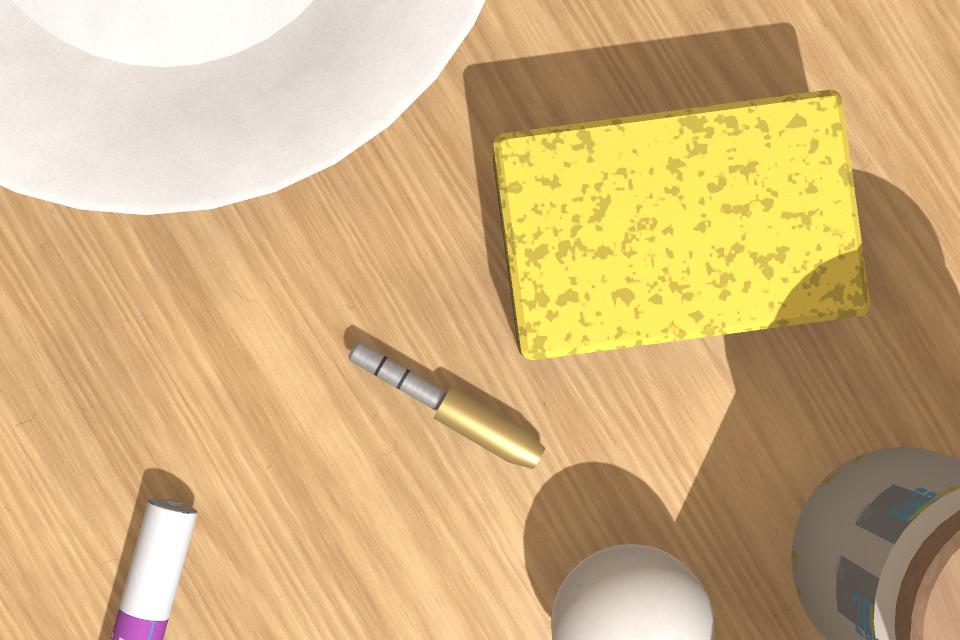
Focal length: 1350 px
1. What distance is the plug seen at column 456, row 410 from the camera at (centimeters)? Answer in JSON.
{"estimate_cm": 38.2}
2. In this picture, how far from the camera is the battery seen at column 155, row 571 (centimeters)? Answer in JSON.
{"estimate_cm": 37.9}
3. Depth estimate for the spot at pixel column 108, row 226, please. Report lengths in centimeters. Answer in JSON.
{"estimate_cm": 39.4}
4. How far from the camera would you say the sponge seen at column 680, row 225 is (centimeters)? Answer in JSON.
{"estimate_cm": 36.2}
5. Tell me how far into the scene the spot at pixel column 890, row 332 sits, measured from the camera. Report lengths in centimeters. Answer in JSON.
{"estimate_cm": 39.3}
6. Estimate the distance that separates the battery seen at column 155, row 571 and the sponge seen at column 680, row 225. Report lengths in centimeters. Answer in JSON.
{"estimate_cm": 17.5}
7. In this photo, does the spot at pixel column 635, row 595 lie less than 70 cm from the point the shot was taken from? Answer in JSON.
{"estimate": true}
8. Please tell me the depth of the spot at pixel column 634, row 154 as seen from the camera. Report lengths in centimeters. Answer in JSON.
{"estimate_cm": 36.2}
